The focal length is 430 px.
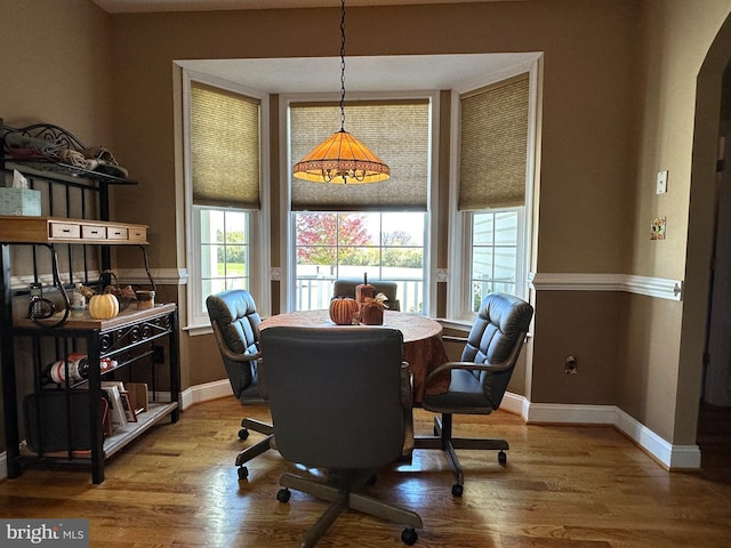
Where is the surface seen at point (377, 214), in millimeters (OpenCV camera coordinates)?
(102, -509, 3670)

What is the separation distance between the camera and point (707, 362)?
3.44m

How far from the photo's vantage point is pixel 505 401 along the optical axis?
326 cm

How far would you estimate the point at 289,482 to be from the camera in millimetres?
2033

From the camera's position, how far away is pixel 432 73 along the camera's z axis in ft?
10.5

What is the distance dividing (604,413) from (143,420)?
3042 millimetres

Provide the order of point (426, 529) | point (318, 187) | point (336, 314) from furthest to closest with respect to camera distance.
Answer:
1. point (318, 187)
2. point (336, 314)
3. point (426, 529)

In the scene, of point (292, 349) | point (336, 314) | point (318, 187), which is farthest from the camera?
point (318, 187)

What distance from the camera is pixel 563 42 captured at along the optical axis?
2863 mm

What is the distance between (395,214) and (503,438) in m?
1.90

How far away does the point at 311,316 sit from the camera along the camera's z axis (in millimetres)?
2699

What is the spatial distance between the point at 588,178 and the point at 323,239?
206cm

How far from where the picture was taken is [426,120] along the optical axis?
354 cm

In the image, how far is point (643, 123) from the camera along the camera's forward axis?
2.73m

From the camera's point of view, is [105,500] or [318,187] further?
[318,187]

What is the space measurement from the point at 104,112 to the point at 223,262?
4.38ft

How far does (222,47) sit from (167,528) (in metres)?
2.95

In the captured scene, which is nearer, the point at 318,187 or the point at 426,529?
the point at 426,529

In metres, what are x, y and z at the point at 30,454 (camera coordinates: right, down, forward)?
(-1.80, 0.97, 2.32)

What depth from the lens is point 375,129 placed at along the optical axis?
3.58m

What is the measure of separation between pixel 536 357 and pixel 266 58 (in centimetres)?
282

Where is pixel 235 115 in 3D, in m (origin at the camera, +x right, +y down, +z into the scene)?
(-1.04, -1.27, 3.47)

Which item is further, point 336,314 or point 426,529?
point 336,314
